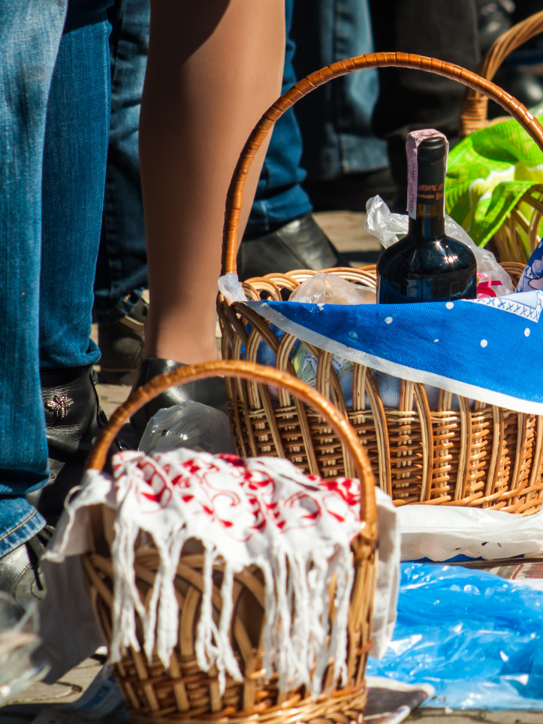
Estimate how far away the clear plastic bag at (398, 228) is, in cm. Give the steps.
Opposite edges: (366, 205), (513, 284)
Actual span ≈ 17.0 cm
Apparent span = √((513 - 366)² + (284 - 205)²) = 167 px
Focal length ≈ 6190 px
Depth = focal length × actual span / apparent span = 6190 × 17.0 / 167 = 630.1 cm
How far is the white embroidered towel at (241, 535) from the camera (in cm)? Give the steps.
Opposite edges: (43, 561), (399, 561)
Actual span ≈ 31.0 cm
Apparent span = 399 - 43 = 356 px
Depth = focal length × actual span / apparent span = 6190 × 31.0 / 356 = 539.0 cm
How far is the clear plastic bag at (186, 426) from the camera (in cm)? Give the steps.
Opposite edges: (138, 446), (234, 446)
Actual span ≈ 9.6 cm
Apparent span = 234 - 138 = 96 px
Depth = focal length × actual span / apparent span = 6190 × 9.6 / 96 = 619.0 cm
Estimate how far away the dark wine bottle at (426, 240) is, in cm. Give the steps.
Opposite edges: (436, 132), (443, 301)
Actual span ≈ 16.9 cm
Apparent span = √((443 - 436)² + (301 - 132)²) = 169 px
Depth = focal length × actual span / apparent span = 6190 × 16.9 / 169 = 619.0 cm
